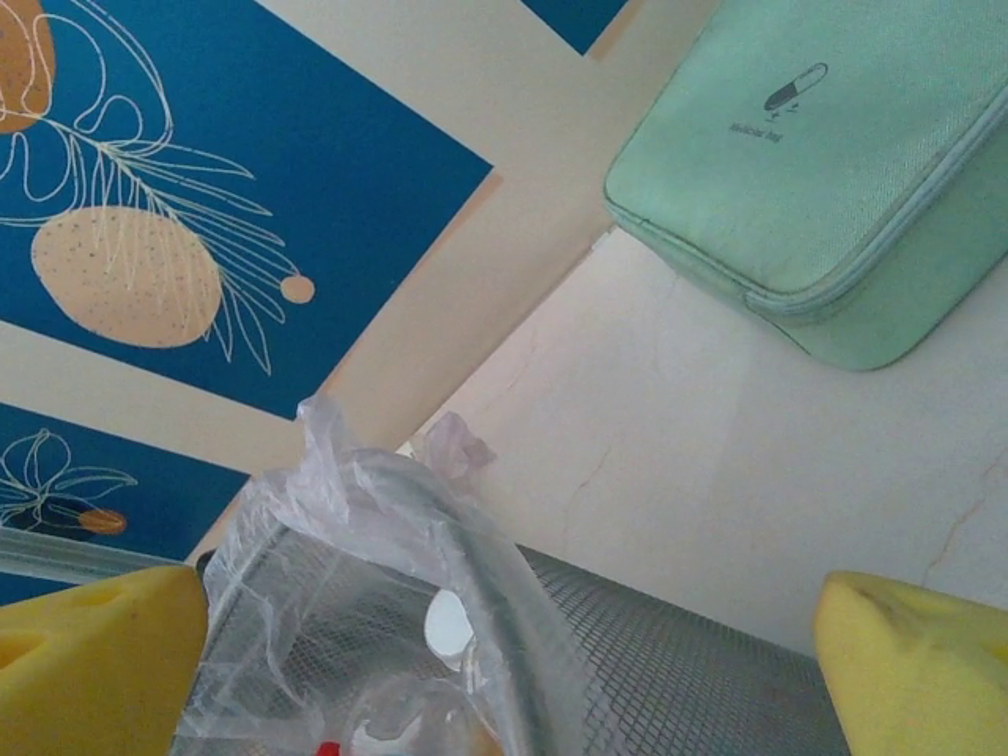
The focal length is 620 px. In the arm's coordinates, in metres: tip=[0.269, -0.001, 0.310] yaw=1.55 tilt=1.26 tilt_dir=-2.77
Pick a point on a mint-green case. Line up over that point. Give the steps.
Mint-green case: at (835, 175)
Going straight down, the gripper lands: right of the picture
Gap right in the picture ≈ 0.028 m (measured parallel to the ground, though from here the point appears left of the landing spot)
Gap up in the picture ≈ 0.254 m
Picture right, in the arm's axes = (cos(yaw), sin(yaw)) = (cos(1.55), sin(1.55)) = (0.021, 1.000)
Picture up, in the arm's axes = (-sin(yaw), cos(yaw)) = (-1.000, 0.021)
Move = gap right × picture right + gap up × picture up = 0.028 × (0.021, 1.000) + 0.254 × (-1.000, 0.021) = (-0.253, 0.033) m
New position = tip + move = (0.269, -0.001) + (-0.253, 0.033) = (0.016, 0.032) m
Distance to move = √((-0.253)² + 0.033²) = 0.255 m
Lined up before moving (within 0.02 m)? 0.255 ≥ 0.02, so no
